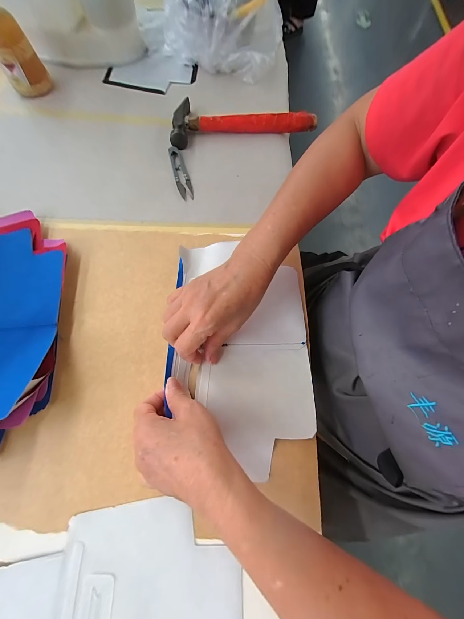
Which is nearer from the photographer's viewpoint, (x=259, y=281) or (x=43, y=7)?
(x=259, y=281)

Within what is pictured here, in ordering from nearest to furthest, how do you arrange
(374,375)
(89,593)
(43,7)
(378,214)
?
1. (374,375)
2. (89,593)
3. (43,7)
4. (378,214)

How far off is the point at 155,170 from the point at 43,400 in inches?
14.01

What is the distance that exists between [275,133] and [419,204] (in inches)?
11.66

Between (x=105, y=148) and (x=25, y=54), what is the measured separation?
0.20m

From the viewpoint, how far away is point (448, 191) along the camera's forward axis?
213 millimetres

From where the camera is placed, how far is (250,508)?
168 mm

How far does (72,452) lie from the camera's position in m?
0.27

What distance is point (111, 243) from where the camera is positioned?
13.85 inches

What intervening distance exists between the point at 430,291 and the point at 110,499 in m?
0.35

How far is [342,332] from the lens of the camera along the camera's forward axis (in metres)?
0.29

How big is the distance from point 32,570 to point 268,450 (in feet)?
0.83

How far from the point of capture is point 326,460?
359 mm

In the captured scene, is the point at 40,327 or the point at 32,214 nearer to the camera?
the point at 40,327

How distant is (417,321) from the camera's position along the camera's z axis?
176 mm

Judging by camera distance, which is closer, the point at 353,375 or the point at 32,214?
the point at 353,375

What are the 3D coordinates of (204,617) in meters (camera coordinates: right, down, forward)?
(-0.026, 0.287, 0.226)

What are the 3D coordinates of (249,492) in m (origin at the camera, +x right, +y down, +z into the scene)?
(0.013, 0.132, 0.176)

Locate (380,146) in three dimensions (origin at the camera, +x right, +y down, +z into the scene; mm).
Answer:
(156, -171, 256)

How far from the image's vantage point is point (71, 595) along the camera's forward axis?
228 millimetres

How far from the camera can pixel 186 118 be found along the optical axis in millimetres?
402

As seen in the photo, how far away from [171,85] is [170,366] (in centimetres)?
51.4

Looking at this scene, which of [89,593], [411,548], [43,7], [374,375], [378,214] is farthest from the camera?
[378,214]
